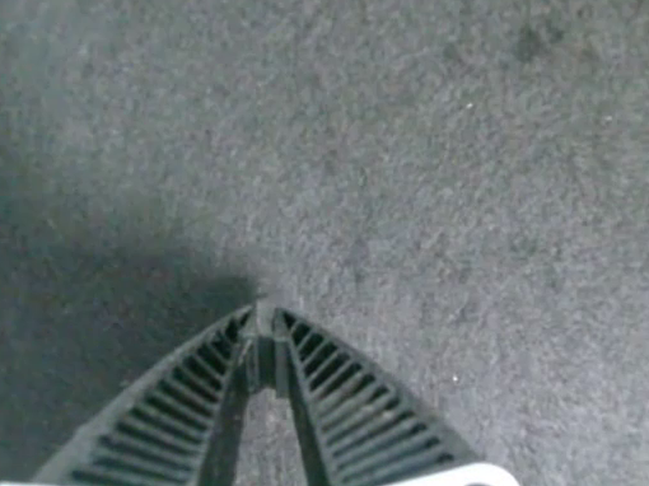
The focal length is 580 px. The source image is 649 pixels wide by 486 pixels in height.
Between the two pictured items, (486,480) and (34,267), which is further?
(34,267)

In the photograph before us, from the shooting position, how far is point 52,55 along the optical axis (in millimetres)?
129

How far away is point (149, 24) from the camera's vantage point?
13.0cm

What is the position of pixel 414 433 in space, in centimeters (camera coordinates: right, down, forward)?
(1.4, 2.9, 8.8)

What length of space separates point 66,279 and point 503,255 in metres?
0.099

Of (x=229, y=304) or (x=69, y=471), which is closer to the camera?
(x=69, y=471)

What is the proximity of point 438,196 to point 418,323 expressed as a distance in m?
0.030

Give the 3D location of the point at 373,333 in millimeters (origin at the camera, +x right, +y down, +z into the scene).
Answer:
(11, 21, 133)

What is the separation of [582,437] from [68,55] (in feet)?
0.476

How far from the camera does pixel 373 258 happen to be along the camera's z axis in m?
0.133

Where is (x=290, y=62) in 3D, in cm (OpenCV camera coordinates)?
(-0.8, -4.1, 13.1)

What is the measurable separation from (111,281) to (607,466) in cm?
12.2

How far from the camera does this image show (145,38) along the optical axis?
130 millimetres

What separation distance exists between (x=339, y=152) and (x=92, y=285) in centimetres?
6.3

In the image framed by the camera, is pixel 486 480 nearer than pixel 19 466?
Yes

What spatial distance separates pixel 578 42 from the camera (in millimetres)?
132

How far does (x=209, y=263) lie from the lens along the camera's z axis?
0.433 feet

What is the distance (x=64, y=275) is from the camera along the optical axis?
0.131 m

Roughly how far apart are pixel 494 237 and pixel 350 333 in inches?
1.57

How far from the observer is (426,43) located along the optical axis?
0.431 ft

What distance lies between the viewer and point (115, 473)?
0.081 metres
